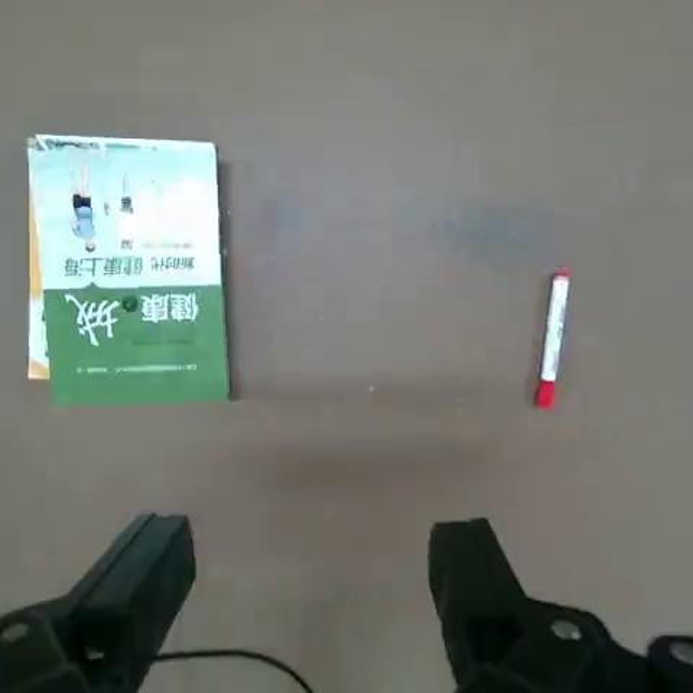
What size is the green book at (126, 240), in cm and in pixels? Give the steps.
Physical span ≈ 25.5 cm
Opposite edges: (125, 138), (130, 403)
Span in pixels = sqrt((130 - 125)^2 + (403 - 138)^2) = 265 px
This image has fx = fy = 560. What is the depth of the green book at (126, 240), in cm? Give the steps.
Distance = focal length * physical span / span in pixels = 560 * 25.5 / 265 = 53.9 cm
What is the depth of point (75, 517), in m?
0.594
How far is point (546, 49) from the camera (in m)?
0.551
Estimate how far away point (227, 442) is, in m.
0.592
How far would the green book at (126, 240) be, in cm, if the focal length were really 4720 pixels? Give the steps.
Distance = focal length * physical span / span in pixels = 4720 * 25.5 / 265 = 454.2 cm
